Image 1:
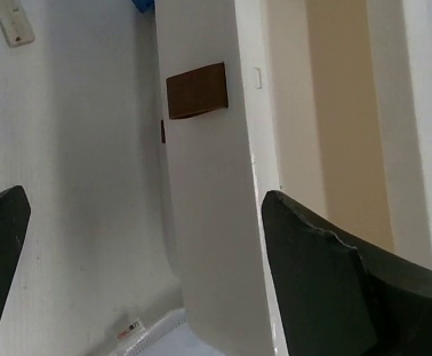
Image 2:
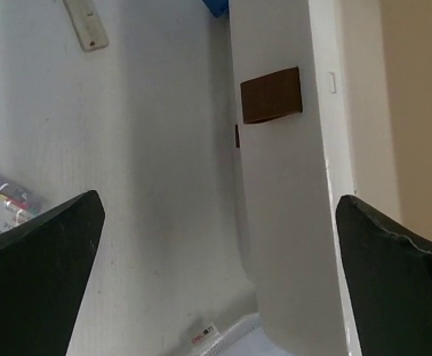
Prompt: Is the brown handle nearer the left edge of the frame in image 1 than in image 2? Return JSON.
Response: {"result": "yes"}

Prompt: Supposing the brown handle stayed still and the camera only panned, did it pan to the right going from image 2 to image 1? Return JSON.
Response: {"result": "yes"}

